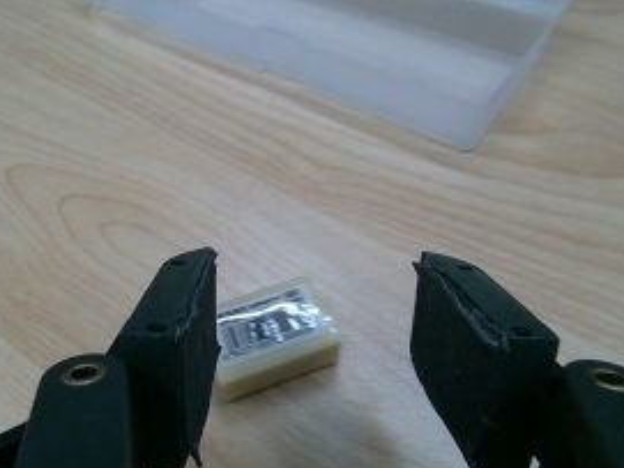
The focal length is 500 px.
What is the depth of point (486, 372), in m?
0.073
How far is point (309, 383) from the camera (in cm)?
13.1
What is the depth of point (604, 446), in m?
0.056
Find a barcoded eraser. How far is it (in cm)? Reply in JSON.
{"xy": [277, 335], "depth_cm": 12.8}
